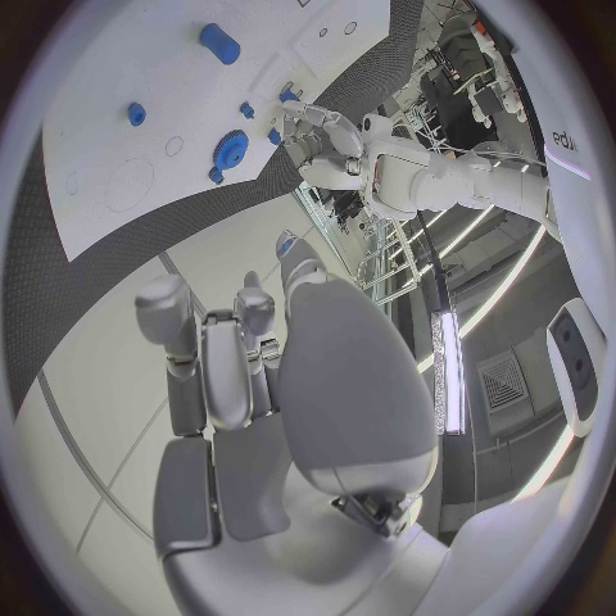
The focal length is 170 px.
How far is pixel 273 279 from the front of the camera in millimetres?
1235

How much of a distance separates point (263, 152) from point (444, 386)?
2.561 feet

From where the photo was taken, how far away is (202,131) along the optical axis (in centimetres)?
15.3

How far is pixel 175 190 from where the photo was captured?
19.8cm

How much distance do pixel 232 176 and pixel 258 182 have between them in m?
0.138

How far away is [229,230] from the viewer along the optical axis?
3.471ft

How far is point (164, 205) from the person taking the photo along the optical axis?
0.205m

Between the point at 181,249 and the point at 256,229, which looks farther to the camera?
the point at 256,229

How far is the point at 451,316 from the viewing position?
1.724 feet

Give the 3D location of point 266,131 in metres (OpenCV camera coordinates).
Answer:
(-0.066, -0.262, 0.251)

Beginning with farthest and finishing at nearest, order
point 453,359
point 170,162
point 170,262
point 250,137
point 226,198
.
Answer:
point 170,262
point 453,359
point 226,198
point 250,137
point 170,162

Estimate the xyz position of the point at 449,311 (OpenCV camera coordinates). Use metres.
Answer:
(0.578, 0.008, 0.534)

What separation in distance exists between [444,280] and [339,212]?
160.9cm

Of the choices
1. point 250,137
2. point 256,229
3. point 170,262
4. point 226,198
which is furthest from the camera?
point 256,229

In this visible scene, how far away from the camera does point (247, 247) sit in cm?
112.5

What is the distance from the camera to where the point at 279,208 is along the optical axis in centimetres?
129.0

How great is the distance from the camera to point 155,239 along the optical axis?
245mm

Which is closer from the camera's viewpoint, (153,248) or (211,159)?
(211,159)

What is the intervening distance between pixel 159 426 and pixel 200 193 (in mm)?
1173

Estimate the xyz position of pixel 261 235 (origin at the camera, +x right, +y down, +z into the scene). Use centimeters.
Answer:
(-29.7, -42.5, 119.0)

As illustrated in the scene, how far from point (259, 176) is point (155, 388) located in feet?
3.752

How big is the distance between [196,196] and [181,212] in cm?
3.7

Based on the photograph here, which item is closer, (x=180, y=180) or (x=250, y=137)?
(x=180, y=180)
